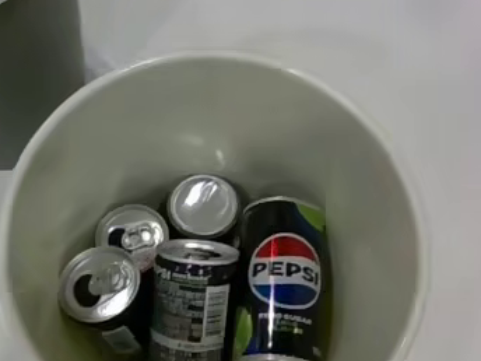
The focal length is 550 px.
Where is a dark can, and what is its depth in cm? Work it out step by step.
Position in the image: (188, 326)
Opposite edges: (152, 322), (225, 331)
Apparent span = √((225 − 152)² + (331 − 322)²) = 74 px
Real span ≈ 4.6 cm
Distance = focal length × real span / apparent span = 550 × 4.6 / 74 = 34.2 cm
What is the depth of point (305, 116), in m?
0.311
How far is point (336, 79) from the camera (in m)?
0.549
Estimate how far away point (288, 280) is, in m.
0.323
